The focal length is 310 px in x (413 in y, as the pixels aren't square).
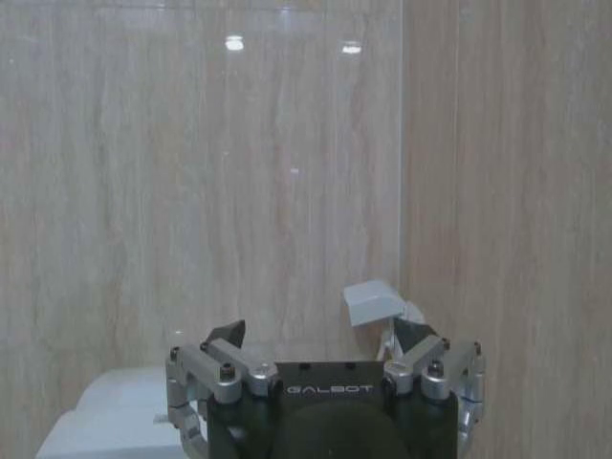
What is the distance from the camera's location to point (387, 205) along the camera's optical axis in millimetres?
736

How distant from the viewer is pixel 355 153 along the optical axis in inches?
28.79

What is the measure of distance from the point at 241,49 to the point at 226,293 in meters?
0.428

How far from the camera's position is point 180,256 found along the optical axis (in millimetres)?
719

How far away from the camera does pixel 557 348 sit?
0.970 feet

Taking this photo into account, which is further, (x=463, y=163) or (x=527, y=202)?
(x=463, y=163)

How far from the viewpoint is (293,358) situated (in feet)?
2.444

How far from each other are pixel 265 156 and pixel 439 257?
0.416 m

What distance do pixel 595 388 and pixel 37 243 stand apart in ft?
3.187

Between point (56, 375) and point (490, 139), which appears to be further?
point (56, 375)

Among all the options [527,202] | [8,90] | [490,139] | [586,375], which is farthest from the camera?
[8,90]

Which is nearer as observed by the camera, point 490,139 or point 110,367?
point 490,139

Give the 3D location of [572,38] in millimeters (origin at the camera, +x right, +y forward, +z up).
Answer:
(243, 285, 135)

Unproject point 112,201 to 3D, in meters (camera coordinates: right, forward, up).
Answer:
(-0.458, 0.703, 0.055)

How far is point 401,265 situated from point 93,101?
76.6cm

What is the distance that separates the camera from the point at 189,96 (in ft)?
2.324

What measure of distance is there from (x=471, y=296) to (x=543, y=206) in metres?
0.156

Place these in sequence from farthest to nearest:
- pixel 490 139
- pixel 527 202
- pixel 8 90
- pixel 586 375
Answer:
pixel 8 90 > pixel 490 139 > pixel 527 202 > pixel 586 375

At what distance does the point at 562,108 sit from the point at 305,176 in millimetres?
507

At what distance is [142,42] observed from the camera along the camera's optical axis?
27.39 inches

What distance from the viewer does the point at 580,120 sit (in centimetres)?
27.4

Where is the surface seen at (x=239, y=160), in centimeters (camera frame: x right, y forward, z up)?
(-16.7, 72.2, 12.9)

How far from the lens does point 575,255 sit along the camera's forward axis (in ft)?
0.911
